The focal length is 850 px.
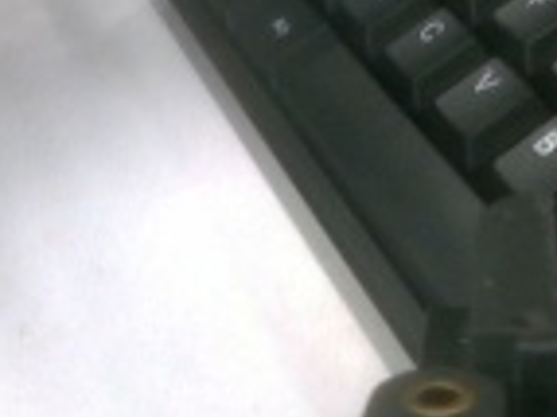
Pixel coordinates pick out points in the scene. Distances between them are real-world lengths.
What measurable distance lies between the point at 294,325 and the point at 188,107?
2.71 inches

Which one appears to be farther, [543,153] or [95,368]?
[95,368]

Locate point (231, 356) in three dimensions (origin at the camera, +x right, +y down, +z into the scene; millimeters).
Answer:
(-8, 27, 161)

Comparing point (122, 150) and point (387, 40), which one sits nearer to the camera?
point (387, 40)

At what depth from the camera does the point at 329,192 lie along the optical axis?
0.154 meters

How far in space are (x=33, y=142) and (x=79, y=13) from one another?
0.144ft

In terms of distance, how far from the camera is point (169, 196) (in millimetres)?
192

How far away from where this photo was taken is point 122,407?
16.5cm

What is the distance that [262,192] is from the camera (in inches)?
7.13

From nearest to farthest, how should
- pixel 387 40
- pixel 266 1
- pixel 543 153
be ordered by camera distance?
pixel 543 153 < pixel 387 40 < pixel 266 1

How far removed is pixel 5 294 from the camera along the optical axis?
196 mm

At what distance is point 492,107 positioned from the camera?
141 mm

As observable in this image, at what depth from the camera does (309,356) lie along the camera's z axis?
0.503 ft

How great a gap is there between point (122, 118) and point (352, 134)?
0.077 meters

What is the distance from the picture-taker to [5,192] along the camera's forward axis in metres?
0.216

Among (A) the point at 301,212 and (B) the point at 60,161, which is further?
(B) the point at 60,161

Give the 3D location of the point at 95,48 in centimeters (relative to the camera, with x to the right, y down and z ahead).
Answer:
(-4.5, -4.1, 23.4)

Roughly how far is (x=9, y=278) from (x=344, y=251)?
3.32 inches

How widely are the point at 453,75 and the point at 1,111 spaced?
12.8 cm

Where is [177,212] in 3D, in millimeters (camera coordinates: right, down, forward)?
(-20, 1, 188)

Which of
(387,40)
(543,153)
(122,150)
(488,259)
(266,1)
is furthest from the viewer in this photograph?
(122,150)

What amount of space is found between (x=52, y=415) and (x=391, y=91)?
0.087m

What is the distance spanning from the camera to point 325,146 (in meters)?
0.156
